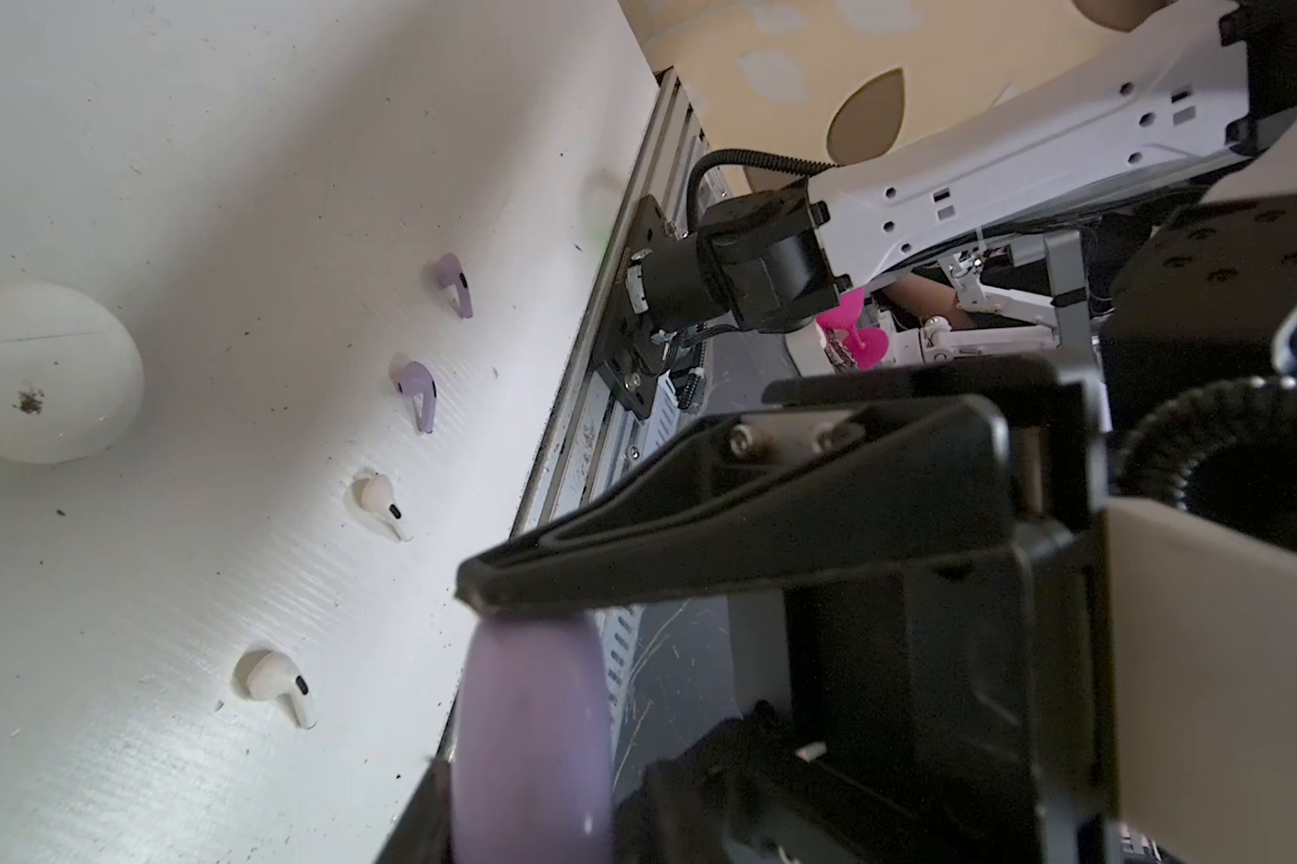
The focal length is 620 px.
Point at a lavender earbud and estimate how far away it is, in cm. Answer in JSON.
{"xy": [450, 277], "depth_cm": 32.4}
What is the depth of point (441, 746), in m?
0.278
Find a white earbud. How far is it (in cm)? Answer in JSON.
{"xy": [272, 678], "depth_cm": 21.7}
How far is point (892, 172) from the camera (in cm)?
37.3
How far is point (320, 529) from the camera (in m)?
0.250
